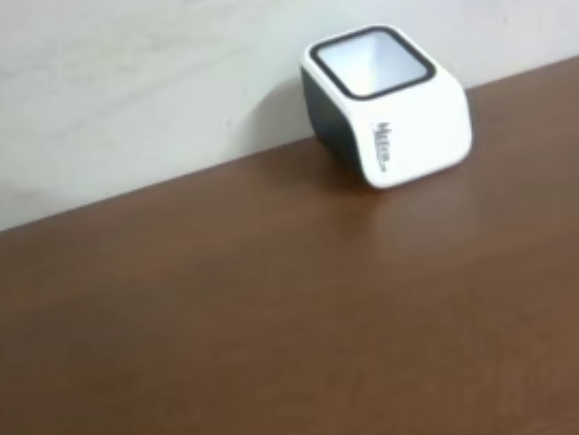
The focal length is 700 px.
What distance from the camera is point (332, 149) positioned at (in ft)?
1.97

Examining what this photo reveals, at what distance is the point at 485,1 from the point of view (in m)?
0.66

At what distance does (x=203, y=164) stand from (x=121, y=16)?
0.495 ft

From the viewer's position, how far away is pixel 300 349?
1.303 feet

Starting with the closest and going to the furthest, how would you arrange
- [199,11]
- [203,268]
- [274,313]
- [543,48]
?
[274,313] < [203,268] < [199,11] < [543,48]

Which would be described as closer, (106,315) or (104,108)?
(106,315)

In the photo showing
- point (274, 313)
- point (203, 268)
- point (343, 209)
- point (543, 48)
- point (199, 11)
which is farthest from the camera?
point (543, 48)

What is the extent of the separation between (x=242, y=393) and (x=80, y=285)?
0.18 meters

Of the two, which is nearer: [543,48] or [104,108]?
[104,108]

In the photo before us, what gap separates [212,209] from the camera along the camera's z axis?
1.869 ft

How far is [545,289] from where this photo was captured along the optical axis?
413mm

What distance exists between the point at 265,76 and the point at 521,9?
9.44 inches

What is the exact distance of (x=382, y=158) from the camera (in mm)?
533

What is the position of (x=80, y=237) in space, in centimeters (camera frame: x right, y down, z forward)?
(-17.4, 1.7, 56.4)

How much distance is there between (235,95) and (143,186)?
117 millimetres

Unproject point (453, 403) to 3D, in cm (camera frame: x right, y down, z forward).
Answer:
(7.7, 8.9, 34.5)

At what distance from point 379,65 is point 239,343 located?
267mm

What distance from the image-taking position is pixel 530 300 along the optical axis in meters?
0.41

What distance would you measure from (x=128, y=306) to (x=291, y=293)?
112mm

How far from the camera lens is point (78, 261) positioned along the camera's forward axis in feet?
1.74

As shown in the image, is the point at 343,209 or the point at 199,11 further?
the point at 199,11

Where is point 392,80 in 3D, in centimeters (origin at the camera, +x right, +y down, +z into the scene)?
(7.5, -10.3, 55.5)

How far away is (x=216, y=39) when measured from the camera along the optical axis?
604mm
